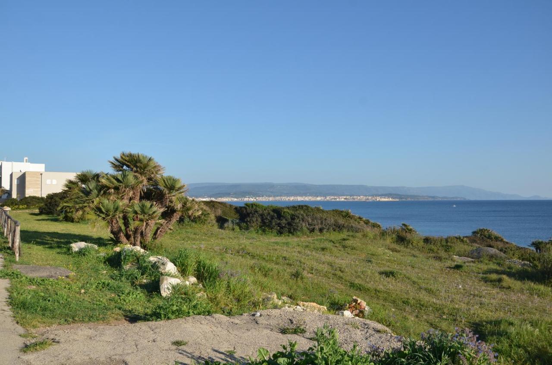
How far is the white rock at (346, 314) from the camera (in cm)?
745.7
